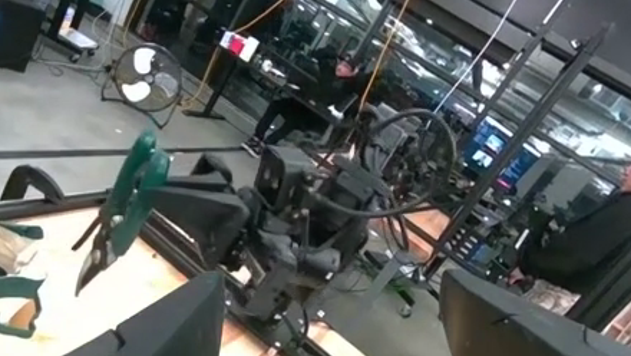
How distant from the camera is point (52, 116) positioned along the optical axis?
308.3 cm

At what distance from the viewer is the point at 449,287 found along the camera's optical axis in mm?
101

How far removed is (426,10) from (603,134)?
1673 mm

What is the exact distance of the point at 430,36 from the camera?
12.912 ft

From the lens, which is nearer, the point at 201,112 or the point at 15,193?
the point at 15,193

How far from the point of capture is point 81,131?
3150 mm

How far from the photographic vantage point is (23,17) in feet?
10.566

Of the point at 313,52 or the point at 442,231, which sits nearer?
the point at 442,231

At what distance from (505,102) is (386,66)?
39.49 inches

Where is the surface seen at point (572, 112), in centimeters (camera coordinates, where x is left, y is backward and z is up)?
(-198.6, -371.9, 49.7)

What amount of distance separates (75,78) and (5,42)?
75.5cm

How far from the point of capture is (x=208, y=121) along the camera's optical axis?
16.149ft

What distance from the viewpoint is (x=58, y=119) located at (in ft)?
10.180

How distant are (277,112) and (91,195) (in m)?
3.854

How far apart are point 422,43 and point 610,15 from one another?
1364 millimetres

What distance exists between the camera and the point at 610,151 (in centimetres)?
365.9

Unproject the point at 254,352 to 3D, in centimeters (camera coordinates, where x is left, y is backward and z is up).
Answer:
(10.2, -75.4, -29.2)

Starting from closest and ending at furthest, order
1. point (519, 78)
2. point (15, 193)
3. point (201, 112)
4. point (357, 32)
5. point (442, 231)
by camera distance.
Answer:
point (15, 193)
point (442, 231)
point (519, 78)
point (357, 32)
point (201, 112)

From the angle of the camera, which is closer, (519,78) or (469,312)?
(469,312)

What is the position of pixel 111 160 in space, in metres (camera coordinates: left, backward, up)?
(1.353, -3.023, 0.118)

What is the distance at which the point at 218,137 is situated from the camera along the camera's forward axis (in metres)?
4.644

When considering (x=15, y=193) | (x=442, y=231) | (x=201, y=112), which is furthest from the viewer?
(x=201, y=112)

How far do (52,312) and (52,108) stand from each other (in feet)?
10.075
